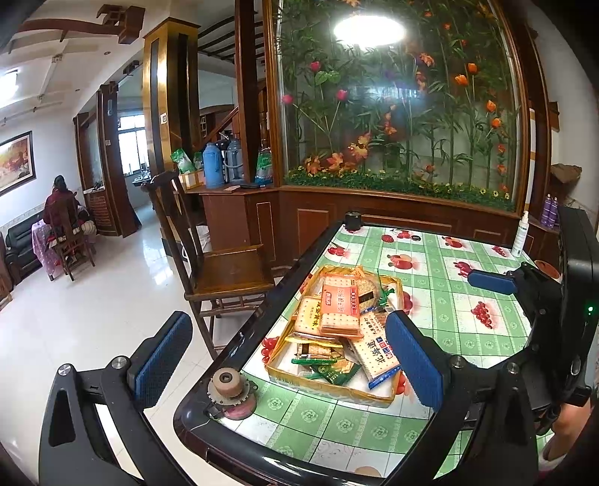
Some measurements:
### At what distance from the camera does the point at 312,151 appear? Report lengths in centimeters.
148.3 centimetres

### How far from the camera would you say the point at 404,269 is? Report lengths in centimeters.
55.4 centimetres

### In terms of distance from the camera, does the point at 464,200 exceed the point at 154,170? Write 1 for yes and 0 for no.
0

